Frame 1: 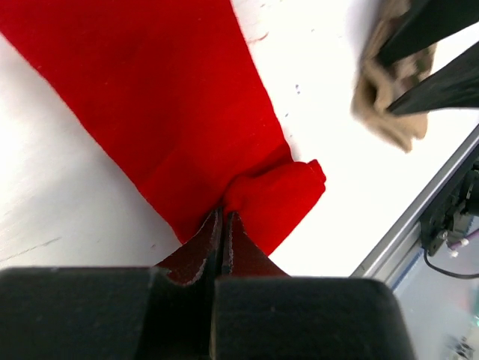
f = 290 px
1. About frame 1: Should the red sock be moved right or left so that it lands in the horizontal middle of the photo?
right
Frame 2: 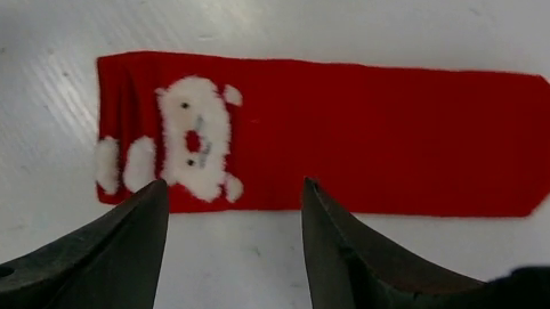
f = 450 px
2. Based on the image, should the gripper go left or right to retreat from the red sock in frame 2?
left
